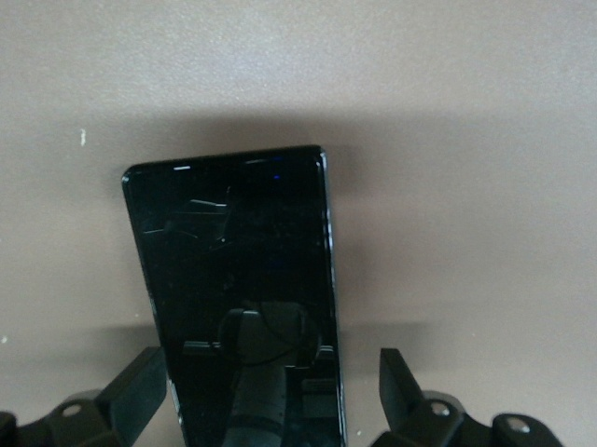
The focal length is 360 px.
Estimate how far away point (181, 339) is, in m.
0.144
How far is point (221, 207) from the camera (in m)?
0.129
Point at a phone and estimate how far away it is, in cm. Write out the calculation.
Pixel: (233, 228)
Edge pixels: (153, 308), (334, 295)
Apparent size = sqrt((334 - 153)^2 + (308 - 295)^2) = 181 px
Actual size: about 7.1 cm
Distance = focal length * actual size / apparent size = 360 * 7.1 / 181 = 14.1 cm
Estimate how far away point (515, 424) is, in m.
0.095
